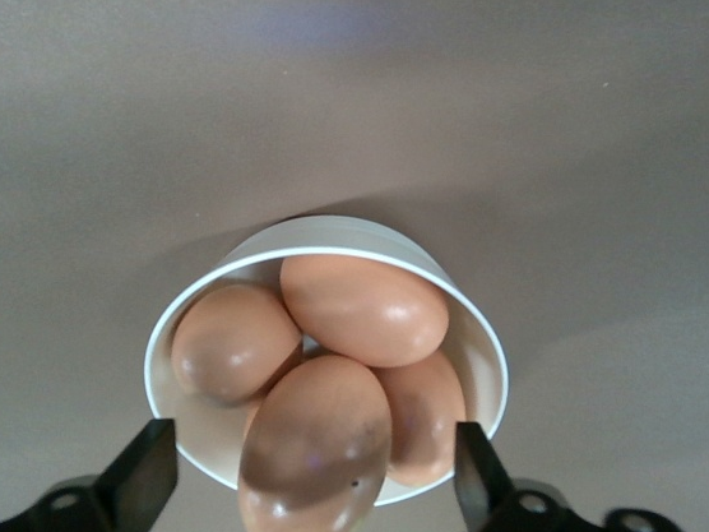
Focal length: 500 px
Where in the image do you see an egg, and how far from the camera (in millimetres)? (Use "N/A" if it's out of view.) (316,457), 141mm
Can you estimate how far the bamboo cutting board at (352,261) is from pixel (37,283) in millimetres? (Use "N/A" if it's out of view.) N/A
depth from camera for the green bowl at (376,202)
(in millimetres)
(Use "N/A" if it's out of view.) N/A
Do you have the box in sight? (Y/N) N
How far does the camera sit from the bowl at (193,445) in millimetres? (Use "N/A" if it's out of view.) Approx. 184mm
